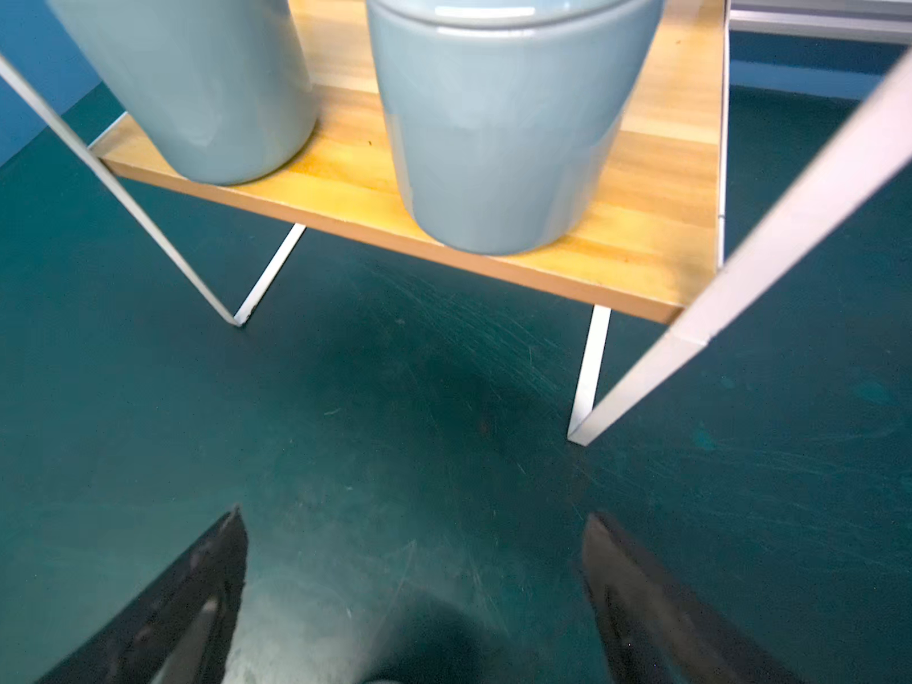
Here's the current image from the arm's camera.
Prompt: For alignment with the grey-blue tea canister at (504, 79), would you move the gripper left or right?
Response: right

Prompt: Please state the horizontal and vertical adjustment that aligns the gripper's axis with the shelf leg at (831, 176). In millimeters, please.
Response: right by 86 / up by 78

Prompt: Depth to the shelf leg at (831, 176), please. In millimeters, please. Digits only.
Response: 78

Prompt: Along the approach axis only, how far from the fingertips to the grey-blue tea canister at (504, 79) in millimeters? Digits only.
Response: 44

Prompt: Up or down in the image to point at the grey-blue tea canister at (504, 79)?
Response: up

